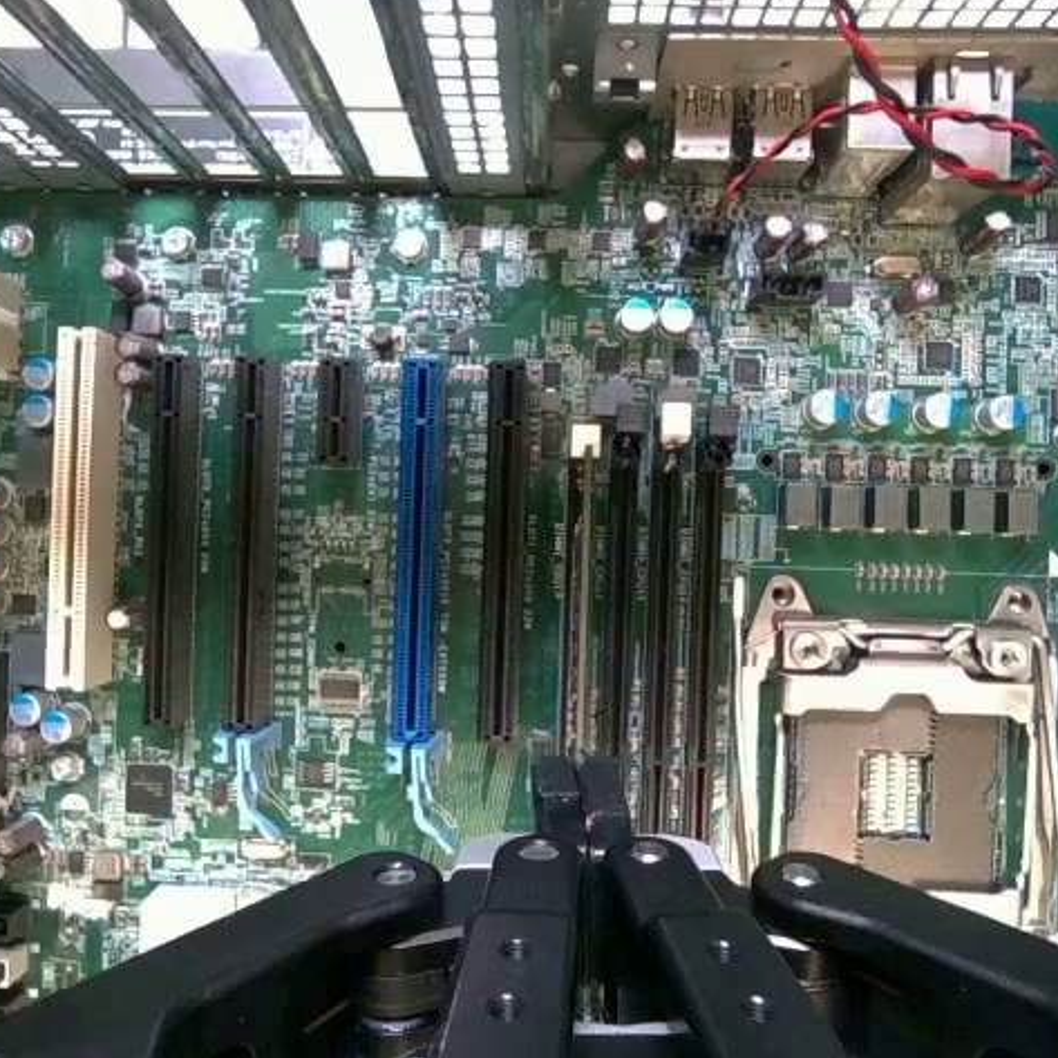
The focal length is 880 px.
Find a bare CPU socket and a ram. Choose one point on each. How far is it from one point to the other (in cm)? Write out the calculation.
Bare CPU socket: pixel (898, 759), depth: about 20.9 cm
Ram: pixel (575, 589), depth: about 21.3 cm
Gap in the image plane: about 8.7 cm
Depth gap = 21.3 - 20.9 = 0.4 cm
Distance = sqrt(gap in the image plane^2 + depth gap^2) = sqrt(8.7^2 + 0.4^2) = 8.7 cm
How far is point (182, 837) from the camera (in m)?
0.218
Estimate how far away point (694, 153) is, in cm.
19.8
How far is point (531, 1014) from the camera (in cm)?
7.3
